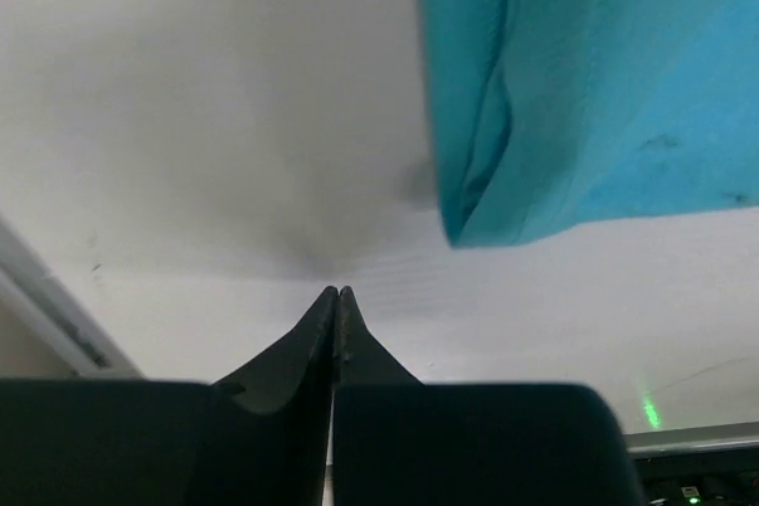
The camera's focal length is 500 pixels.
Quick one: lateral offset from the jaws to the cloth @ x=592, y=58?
1.9 in right
